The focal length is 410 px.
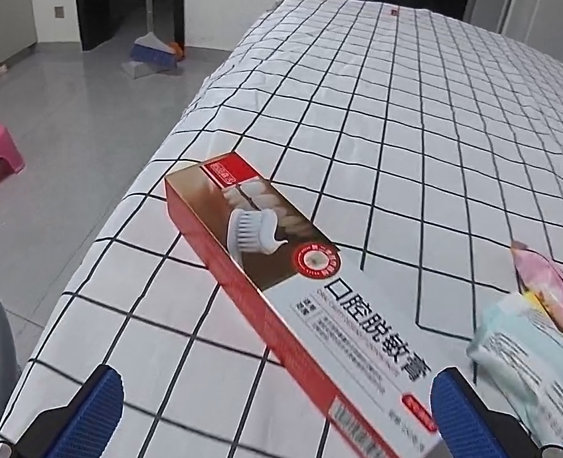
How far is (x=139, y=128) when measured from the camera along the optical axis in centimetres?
170.4

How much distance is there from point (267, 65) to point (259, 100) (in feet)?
0.310

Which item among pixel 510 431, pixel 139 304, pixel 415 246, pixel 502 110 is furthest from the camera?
pixel 502 110

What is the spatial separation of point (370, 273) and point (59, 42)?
309.3 centimetres

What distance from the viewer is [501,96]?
1.648ft

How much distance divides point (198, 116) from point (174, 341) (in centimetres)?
23.7

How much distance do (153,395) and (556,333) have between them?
22.1cm

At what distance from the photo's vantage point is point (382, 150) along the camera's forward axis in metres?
0.351

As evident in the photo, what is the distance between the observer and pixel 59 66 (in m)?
2.243

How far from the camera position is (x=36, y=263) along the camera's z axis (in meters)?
1.132

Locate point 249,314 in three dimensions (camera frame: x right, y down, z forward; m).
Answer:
(-0.017, 0.045, 0.210)

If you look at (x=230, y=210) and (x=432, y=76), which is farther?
(x=432, y=76)

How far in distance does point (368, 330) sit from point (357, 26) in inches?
24.25

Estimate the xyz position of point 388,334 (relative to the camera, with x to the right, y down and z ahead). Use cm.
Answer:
(4.8, 4.7, 17.5)

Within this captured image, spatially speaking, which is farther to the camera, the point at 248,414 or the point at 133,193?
the point at 133,193

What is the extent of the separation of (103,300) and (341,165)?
0.682 ft

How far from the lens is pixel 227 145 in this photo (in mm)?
329

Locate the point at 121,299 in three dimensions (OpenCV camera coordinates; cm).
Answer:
(-9.1, 3.9, 21.7)

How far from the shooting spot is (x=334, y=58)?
50.5 cm

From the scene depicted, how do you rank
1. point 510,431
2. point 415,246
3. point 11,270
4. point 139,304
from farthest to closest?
1. point 11,270
2. point 415,246
3. point 139,304
4. point 510,431

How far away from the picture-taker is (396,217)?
0.288 meters

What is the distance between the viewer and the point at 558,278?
22.6 cm
